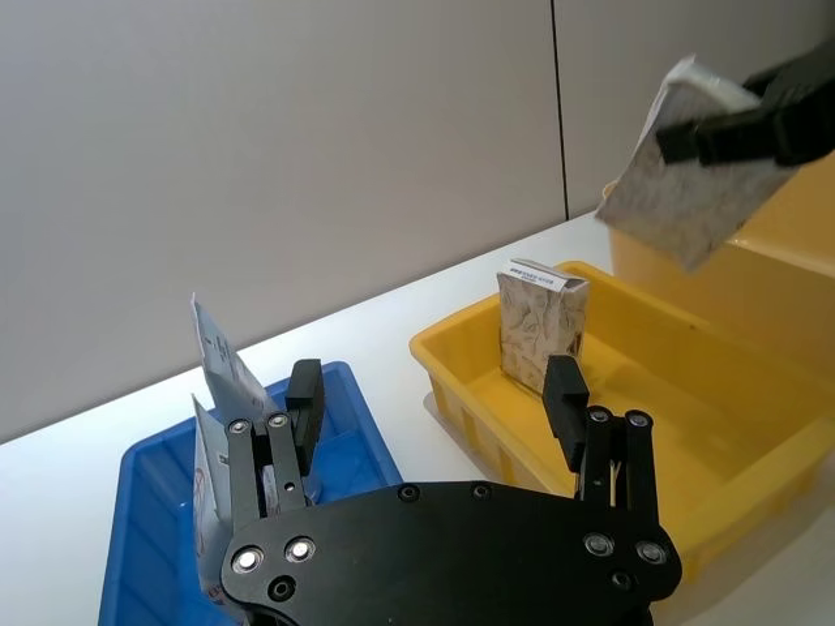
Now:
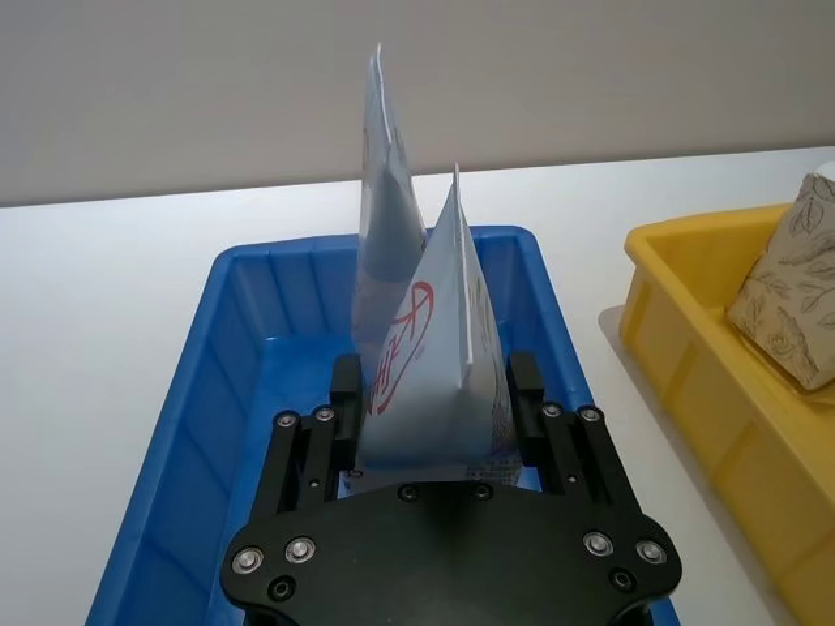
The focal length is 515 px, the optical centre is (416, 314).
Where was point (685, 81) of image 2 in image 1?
[443, 215]
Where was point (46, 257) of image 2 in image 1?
out of view
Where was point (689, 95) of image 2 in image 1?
[450, 223]
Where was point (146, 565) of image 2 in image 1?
out of view
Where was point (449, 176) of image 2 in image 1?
[298, 331]
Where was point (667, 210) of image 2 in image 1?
[459, 306]
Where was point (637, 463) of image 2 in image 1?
hidden
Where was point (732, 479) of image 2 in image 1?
[513, 479]
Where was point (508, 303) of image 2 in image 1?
[351, 414]
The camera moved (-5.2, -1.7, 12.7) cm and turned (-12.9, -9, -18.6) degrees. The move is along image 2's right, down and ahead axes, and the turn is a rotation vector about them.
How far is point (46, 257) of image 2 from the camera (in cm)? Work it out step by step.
Match in image 1: out of view, so can't triangulate
Estimated depth ≈ 39.3 cm
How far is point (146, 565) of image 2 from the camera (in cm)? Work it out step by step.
Match in image 1: out of view, so can't triangulate
Estimated depth ≈ 18.7 cm
